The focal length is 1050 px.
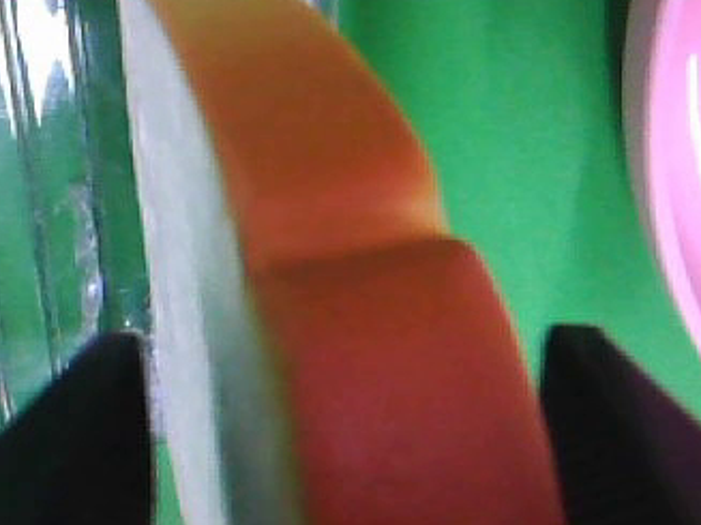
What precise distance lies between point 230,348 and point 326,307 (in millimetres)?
21

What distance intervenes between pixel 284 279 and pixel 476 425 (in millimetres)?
18

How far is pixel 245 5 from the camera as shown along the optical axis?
0.122 meters

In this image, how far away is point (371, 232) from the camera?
0.283ft

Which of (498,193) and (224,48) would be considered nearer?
(224,48)

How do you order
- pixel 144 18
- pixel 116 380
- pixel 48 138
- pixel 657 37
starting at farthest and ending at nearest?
pixel 48 138
pixel 657 37
pixel 144 18
pixel 116 380

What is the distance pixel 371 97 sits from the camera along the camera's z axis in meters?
0.102

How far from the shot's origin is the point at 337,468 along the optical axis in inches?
2.82

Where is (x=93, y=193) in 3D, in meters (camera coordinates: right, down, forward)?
(-0.048, -0.013, 0.196)

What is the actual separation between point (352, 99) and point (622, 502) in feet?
0.141

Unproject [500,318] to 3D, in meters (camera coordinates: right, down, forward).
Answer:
(0.011, 0.004, 0.081)

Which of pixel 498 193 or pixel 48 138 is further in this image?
pixel 498 193

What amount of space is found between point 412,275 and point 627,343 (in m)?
0.167

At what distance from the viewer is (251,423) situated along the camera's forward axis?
0.286 feet

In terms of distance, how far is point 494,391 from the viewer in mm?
76

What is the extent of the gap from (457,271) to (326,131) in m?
0.021

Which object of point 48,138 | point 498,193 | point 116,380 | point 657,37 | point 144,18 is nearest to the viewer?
point 116,380

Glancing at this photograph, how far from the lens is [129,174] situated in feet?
0.641

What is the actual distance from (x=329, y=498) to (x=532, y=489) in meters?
0.014

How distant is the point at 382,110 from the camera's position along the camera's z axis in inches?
3.91

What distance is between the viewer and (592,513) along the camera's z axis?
0.102 metres

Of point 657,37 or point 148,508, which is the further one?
point 657,37

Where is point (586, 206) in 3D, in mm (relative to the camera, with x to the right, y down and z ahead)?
(48, -11, 217)
